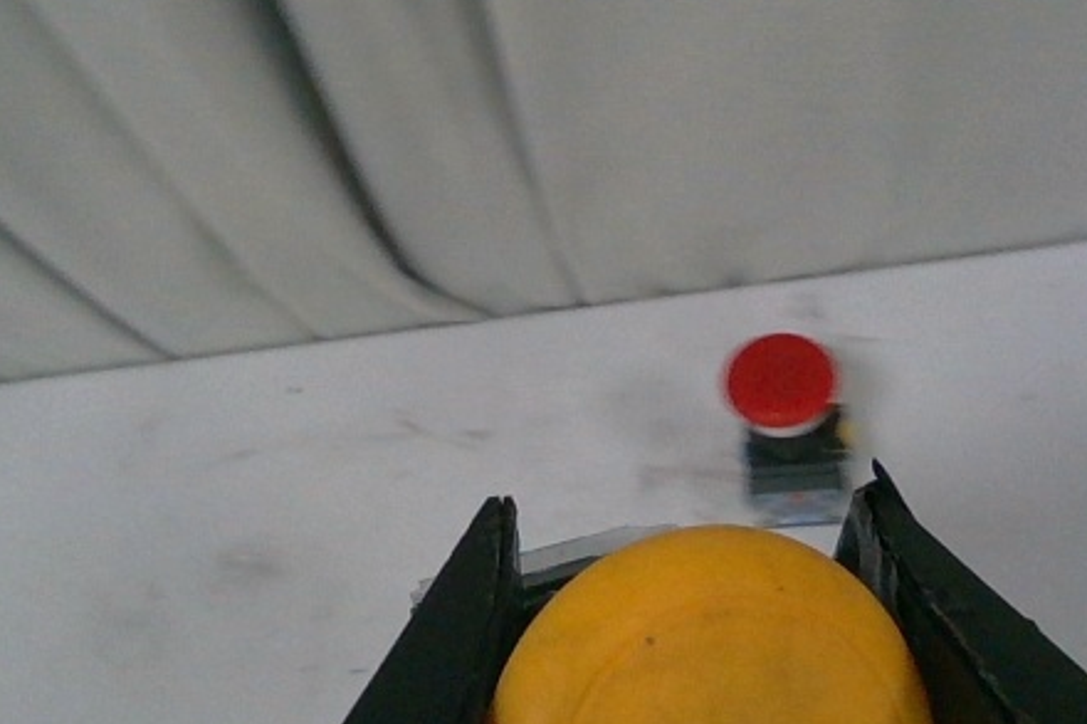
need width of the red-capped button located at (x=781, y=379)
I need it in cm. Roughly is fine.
approximately 3 cm

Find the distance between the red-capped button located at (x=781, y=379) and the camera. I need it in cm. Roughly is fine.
approximately 32 cm

